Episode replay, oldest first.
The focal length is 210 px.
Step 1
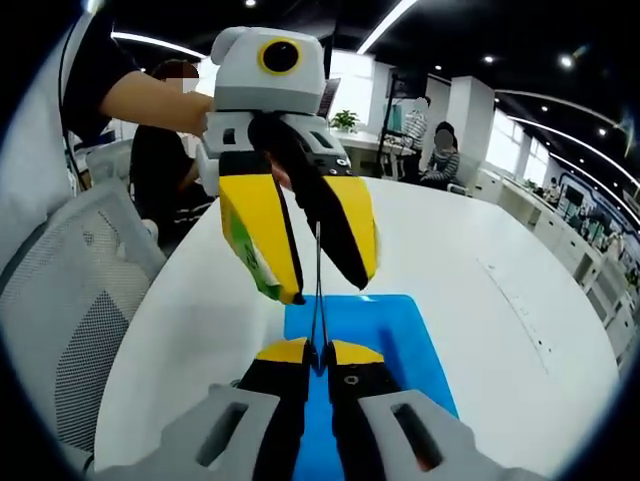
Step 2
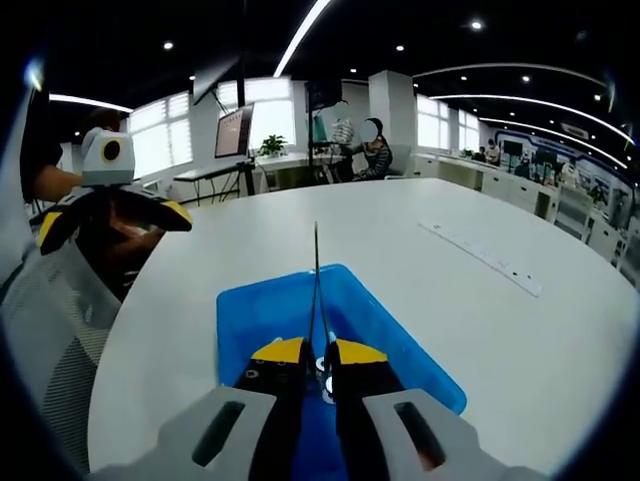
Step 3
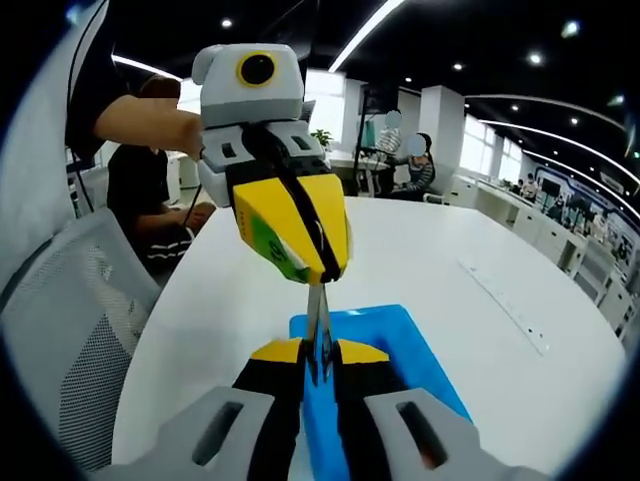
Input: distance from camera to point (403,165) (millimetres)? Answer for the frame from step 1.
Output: 2170
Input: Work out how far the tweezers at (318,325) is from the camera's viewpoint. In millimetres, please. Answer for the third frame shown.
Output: 94
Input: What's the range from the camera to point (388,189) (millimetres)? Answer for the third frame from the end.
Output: 643
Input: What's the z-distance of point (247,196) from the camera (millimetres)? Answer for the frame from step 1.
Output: 73
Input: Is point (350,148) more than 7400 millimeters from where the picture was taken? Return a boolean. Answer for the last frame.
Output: False
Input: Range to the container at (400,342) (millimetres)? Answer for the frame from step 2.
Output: 125
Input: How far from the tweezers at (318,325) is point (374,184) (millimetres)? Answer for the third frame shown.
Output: 2455
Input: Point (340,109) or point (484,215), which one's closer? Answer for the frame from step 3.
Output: point (484,215)
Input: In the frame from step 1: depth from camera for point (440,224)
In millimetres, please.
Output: 472
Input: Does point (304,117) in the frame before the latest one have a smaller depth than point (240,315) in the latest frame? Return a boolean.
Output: False
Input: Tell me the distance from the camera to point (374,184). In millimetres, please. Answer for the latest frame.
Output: 2350
